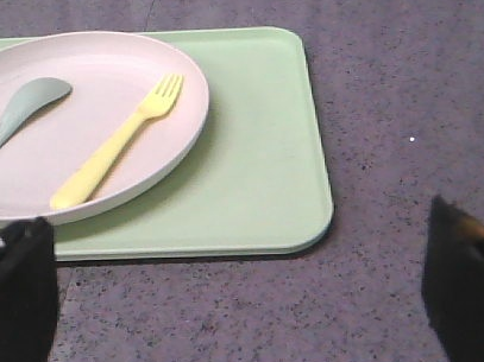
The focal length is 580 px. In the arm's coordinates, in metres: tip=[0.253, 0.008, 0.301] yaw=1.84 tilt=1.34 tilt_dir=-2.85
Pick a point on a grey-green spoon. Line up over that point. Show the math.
Grey-green spoon: pixel (39, 93)
Spot straight below the gripper: below the image
Offset right in the image ≈ -0.171 m
Offset up in the image ≈ 0.318 m
Image right, in the arm's axes = (cos(yaw), sin(yaw)) = (cos(1.84), sin(1.84)) = (-0.266, 0.964)
Image up, in the arm's axes = (-sin(yaw), cos(yaw)) = (-0.964, -0.266)
Move = offset right × image right + offset up × image up = -0.171 × (-0.266, 0.964) + 0.318 × (-0.964, -0.266) = (-0.261, -0.249) m
New position = tip + move = (0.253, 0.008) + (-0.261, -0.249) = (-0.008, -0.241) m
Distance to move = √((-0.261)² + (-0.249)²) = 0.361 m
Lined up before the move (within 0.02 m)? 0.361 ≥ 0.02, so no
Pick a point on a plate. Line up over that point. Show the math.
Plate: pixel (113, 69)
Spot straight below the gripper: below the image
Offset right in the image ≈ -0.121 m
Offset up in the image ≈ 0.366 m
Image right, in the arm's axes = (cos(yaw), sin(yaw)) = (cos(1.84), sin(1.84)) = (-0.266, 0.964)
Image up, in the arm's axes = (-sin(yaw), cos(yaw)) = (-0.964, -0.266)
Move = offset right × image right + offset up × image up = -0.121 × (-0.266, 0.964) + 0.366 × (-0.964, -0.266) = (-0.321, -0.214) m
New position = tip + move = (0.253, 0.008) + (-0.321, -0.214) = (-0.068, -0.206) m
Distance to move = √((-0.321)² + (-0.214)²) = 0.386 m
Lined up before the move (within 0.02 m)? 0.386 ≥ 0.02, so no
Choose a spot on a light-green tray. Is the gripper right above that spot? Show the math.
Light-green tray: pixel (247, 194)
Spot straight below the gripper: below the image
Offset right in the image ≈ -0.008 m
Offset up in the image ≈ 0.210 m
Image right, in the arm's axes = (cos(yaw), sin(yaw)) = (cos(1.84), sin(1.84)) = (-0.266, 0.964)
Image up, in the arm's axes = (-sin(yaw), cos(yaw)) = (-0.964, -0.266)
Move = offset right × image right + offset up × image up = -0.008 × (-0.266, 0.964) + 0.210 × (-0.964, -0.266) = (-0.200, -0.064) m
New position = tip + move = (0.253, 0.008) + (-0.200, -0.064) = (0.053, -0.056) m
Distance to move = √((-0.200)² + (-0.064)²) = 0.210 m
Lined up (within 0.02 m)? 0.210 ≥ 0.02, so no
